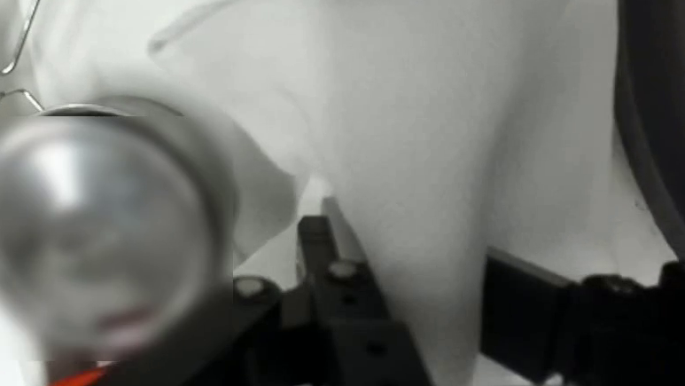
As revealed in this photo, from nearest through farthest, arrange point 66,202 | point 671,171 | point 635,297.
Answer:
point 635,297
point 671,171
point 66,202

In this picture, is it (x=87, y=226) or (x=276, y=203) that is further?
(x=276, y=203)

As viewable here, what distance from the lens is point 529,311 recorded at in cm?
13.7

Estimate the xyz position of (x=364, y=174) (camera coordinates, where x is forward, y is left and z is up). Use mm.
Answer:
(137, -4, 4)

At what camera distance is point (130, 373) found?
97mm

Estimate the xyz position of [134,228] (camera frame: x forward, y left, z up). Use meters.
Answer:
(0.245, 0.081, -0.014)

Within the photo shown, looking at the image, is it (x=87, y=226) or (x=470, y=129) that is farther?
(x=87, y=226)

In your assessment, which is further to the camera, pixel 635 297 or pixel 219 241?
pixel 219 241

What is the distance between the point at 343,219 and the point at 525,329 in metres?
0.043

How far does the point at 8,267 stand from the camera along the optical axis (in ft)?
0.829

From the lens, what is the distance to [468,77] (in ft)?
0.432

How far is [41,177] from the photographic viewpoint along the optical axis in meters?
0.239

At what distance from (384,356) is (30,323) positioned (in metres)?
0.215

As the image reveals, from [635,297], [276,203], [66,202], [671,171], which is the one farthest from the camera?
[276,203]

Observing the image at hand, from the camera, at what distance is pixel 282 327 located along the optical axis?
11.9 centimetres

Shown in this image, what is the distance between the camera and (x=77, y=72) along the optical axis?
26.3cm

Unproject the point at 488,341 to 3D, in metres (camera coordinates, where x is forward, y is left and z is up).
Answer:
(0.146, -0.030, -0.031)

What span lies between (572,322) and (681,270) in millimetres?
24

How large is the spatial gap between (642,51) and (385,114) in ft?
0.375

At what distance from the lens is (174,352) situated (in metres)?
0.102

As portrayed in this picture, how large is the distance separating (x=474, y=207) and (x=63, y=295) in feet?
0.622

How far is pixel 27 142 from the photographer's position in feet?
0.764

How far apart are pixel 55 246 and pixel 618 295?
20.6 cm
